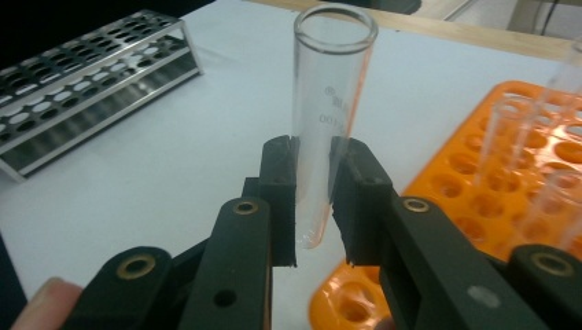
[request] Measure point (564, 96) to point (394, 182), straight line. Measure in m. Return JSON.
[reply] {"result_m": 0.13}
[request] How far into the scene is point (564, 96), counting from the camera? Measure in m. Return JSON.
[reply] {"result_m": 0.21}
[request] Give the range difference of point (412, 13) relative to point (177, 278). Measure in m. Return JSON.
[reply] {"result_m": 1.81}
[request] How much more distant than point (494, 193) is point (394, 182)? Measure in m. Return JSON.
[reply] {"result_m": 0.07}
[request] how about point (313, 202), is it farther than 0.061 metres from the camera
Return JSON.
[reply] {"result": true}
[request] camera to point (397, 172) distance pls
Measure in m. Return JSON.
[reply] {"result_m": 0.25}
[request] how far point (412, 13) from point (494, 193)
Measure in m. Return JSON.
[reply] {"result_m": 2.08}
